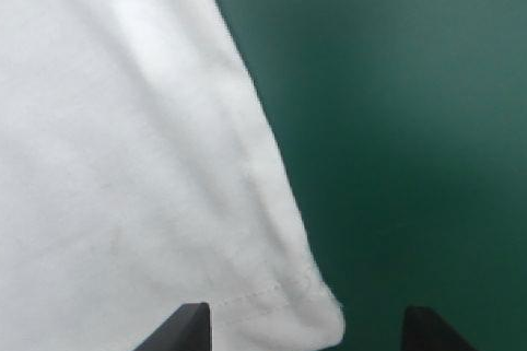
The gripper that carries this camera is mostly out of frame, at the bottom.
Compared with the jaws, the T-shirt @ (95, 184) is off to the left.
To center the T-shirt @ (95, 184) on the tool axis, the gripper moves 57 mm left and 26 mm up.
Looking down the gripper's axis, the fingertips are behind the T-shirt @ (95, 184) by 35 mm.
